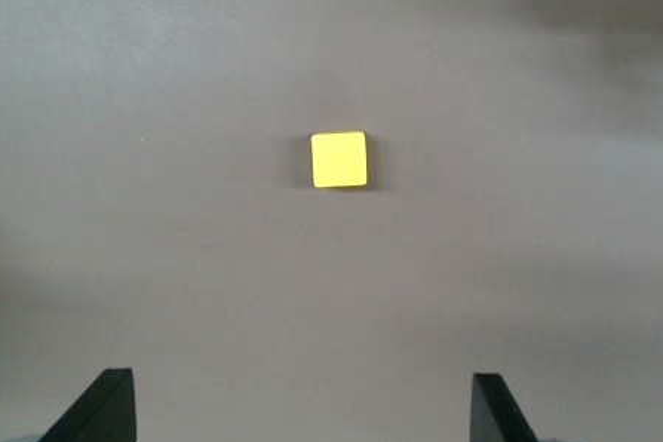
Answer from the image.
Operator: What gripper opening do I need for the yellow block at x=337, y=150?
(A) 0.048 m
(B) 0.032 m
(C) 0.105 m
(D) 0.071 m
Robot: (A)
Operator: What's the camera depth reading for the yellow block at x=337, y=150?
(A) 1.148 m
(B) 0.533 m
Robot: (B)
